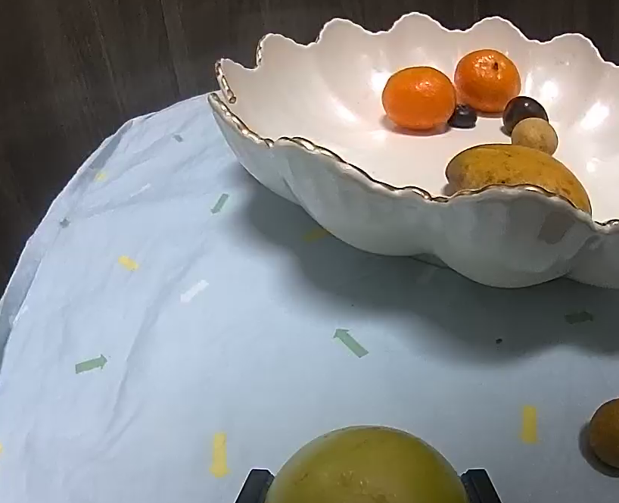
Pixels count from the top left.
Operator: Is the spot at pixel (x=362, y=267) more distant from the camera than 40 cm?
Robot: No.
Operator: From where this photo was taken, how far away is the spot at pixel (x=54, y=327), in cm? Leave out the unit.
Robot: 18.5
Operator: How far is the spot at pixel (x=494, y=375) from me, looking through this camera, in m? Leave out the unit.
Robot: 0.142
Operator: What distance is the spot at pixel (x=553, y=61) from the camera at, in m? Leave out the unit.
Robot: 0.293
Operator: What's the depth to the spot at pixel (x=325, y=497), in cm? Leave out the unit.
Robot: 7.5
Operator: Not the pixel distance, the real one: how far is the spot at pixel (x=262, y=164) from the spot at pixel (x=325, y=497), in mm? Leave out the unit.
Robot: 122
